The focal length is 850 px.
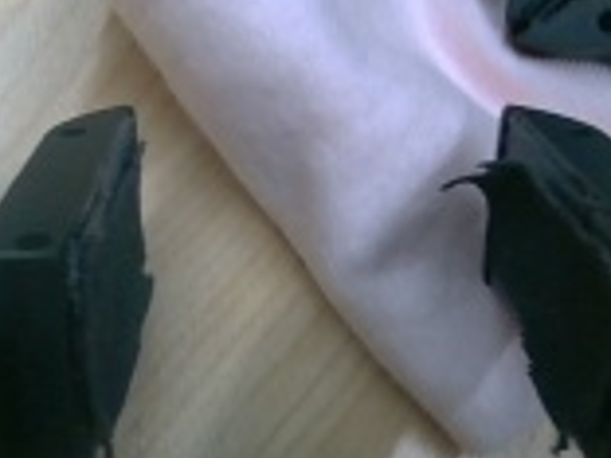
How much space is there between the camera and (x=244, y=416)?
107 millimetres

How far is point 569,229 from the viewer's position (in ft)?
0.25

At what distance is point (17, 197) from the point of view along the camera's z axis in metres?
0.08

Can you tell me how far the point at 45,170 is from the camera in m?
0.09

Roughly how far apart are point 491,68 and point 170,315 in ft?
0.17

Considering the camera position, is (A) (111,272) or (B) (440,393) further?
(B) (440,393)

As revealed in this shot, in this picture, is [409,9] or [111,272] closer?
[111,272]

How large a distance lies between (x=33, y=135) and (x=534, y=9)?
6.8 cm

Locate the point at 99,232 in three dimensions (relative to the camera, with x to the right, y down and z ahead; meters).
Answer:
(-0.019, 0.000, 0.079)

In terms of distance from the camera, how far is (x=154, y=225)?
4.47 inches

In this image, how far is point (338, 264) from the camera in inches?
3.93

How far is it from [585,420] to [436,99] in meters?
0.04

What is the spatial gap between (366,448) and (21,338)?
0.05m

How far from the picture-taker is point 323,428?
109 mm

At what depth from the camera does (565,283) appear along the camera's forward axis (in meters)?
0.08

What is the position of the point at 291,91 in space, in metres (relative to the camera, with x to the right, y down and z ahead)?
(-0.002, -0.016, 0.096)
